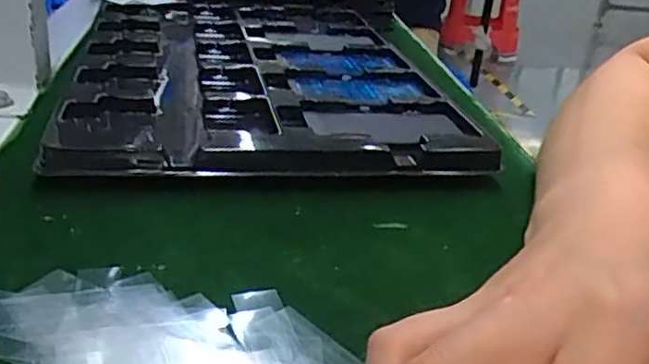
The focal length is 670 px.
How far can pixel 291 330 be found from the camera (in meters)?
0.236

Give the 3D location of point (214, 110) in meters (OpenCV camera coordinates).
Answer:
(-0.062, -0.040, 0.374)

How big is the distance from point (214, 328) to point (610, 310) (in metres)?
0.128

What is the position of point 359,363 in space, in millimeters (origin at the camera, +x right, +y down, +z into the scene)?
(12, 62, 227)

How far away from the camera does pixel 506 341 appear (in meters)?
0.177

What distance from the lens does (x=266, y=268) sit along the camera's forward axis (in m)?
0.270

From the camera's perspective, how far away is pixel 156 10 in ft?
1.820

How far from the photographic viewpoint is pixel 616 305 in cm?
17.8

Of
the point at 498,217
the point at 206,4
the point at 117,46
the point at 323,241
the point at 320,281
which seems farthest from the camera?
the point at 206,4

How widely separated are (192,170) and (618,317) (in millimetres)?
197

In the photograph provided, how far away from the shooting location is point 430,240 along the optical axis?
0.997ft

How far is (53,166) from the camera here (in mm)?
298

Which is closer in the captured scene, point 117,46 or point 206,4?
point 117,46

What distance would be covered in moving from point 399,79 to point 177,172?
0.628 ft

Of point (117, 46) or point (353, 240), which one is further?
point (117, 46)

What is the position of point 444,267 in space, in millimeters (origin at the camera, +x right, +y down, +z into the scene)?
(51, 36, 283)

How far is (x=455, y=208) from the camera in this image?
0.338 metres

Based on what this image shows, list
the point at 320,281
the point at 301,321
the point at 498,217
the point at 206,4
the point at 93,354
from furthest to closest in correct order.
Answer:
the point at 206,4 > the point at 498,217 > the point at 320,281 > the point at 301,321 > the point at 93,354

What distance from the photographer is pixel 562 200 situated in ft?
0.850

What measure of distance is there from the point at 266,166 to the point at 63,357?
137 millimetres

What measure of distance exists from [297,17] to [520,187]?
0.300m

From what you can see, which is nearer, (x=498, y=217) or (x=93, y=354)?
(x=93, y=354)

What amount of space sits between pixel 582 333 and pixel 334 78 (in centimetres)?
29.6
